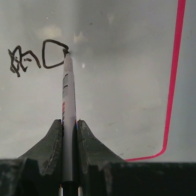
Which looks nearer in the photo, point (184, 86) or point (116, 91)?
point (116, 91)

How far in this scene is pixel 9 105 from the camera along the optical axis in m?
0.228

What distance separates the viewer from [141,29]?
0.183 m

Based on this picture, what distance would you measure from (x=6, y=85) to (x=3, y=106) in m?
0.034

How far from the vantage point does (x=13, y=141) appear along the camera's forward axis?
0.275 metres

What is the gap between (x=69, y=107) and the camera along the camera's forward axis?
14.9cm

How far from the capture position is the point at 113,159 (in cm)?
7.9

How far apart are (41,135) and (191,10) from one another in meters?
0.329

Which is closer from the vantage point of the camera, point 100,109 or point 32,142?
point 100,109

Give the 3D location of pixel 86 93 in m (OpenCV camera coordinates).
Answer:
(-0.014, -0.005, 0.227)

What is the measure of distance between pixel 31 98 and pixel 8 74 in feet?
0.127

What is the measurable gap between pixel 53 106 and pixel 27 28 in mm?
97

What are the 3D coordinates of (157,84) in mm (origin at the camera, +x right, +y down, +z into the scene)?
(63, -15, 228)

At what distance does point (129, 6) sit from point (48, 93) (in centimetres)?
11.9

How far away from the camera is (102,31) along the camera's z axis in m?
0.180

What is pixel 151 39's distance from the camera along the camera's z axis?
0.191 m

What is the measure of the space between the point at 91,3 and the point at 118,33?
0.036 meters

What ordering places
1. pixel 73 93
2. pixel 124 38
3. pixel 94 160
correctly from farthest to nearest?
1. pixel 124 38
2. pixel 73 93
3. pixel 94 160

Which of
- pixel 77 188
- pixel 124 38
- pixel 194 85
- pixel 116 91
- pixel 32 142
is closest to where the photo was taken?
pixel 77 188

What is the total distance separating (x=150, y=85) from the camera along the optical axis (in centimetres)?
22.8

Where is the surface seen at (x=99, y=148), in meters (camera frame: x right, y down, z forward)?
(0.001, 0.023, 0.092)

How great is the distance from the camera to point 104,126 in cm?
26.8
